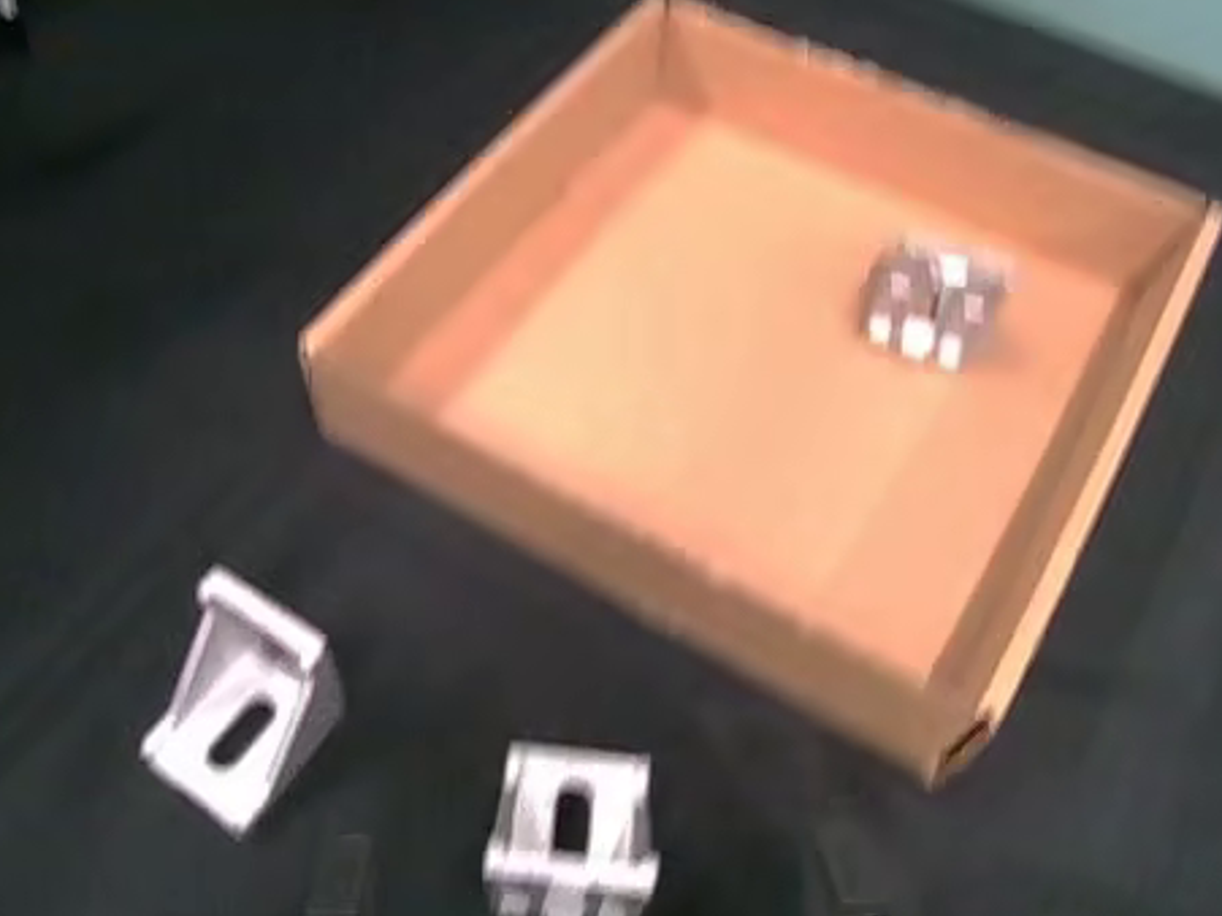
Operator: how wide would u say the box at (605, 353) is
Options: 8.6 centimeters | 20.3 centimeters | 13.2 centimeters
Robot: 20.3 centimeters
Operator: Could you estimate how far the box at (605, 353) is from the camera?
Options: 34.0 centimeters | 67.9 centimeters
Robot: 34.0 centimeters
